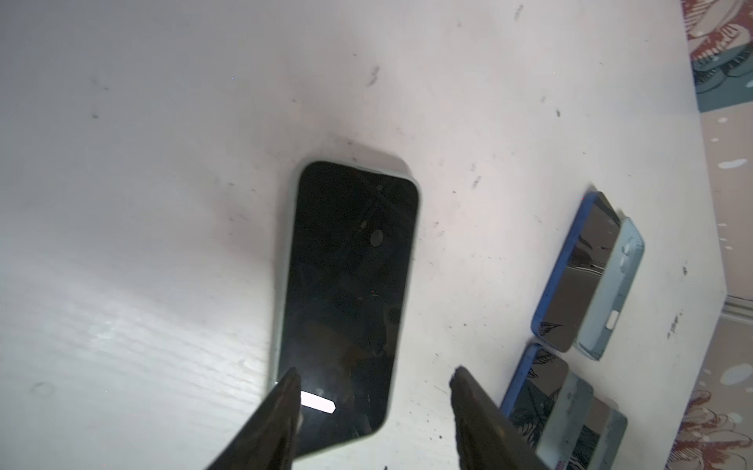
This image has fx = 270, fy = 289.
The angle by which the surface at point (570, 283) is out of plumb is 89°.
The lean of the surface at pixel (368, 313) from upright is 90°.
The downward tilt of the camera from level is 60°.
